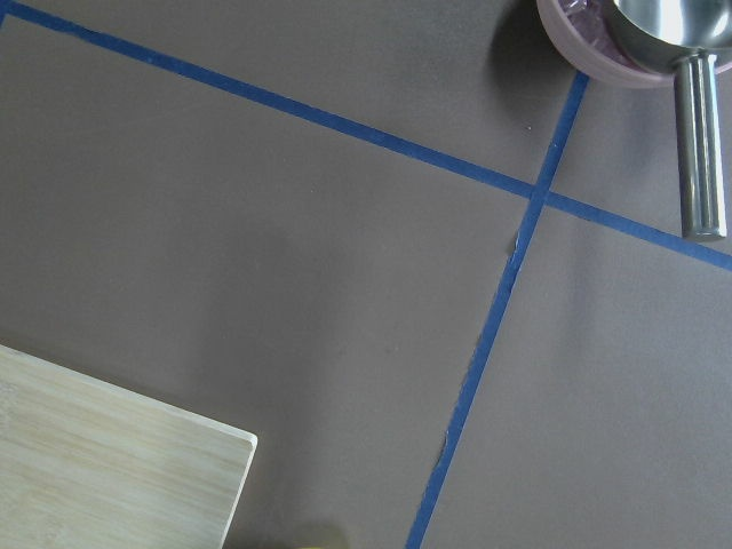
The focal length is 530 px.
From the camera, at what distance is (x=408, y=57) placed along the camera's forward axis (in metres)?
0.372

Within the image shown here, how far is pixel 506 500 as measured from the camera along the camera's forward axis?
1.222 feet

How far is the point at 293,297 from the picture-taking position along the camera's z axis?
0.372m

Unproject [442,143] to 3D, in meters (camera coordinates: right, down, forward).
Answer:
(0.052, -0.091, 0.372)

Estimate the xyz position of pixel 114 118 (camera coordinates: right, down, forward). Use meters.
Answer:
(-0.178, -0.109, 0.372)

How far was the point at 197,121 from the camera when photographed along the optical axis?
37.2 centimetres

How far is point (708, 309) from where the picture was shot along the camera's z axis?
1.224 feet

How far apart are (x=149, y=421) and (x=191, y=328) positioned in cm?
6.8

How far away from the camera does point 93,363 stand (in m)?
0.371

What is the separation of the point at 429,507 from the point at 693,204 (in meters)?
0.257

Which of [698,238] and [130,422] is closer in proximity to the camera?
[698,238]

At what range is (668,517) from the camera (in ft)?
1.223

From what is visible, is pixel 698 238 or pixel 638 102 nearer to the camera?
pixel 698 238

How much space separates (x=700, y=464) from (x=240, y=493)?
326 mm

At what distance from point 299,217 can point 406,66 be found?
130mm

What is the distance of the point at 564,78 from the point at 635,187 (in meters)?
0.092

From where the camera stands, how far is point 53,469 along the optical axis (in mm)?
357

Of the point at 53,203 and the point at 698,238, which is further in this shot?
the point at 53,203

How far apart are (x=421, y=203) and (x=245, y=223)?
125 millimetres

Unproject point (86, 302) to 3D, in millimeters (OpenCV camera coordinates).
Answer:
(-197, 21, 371)

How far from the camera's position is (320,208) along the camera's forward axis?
37.2 centimetres
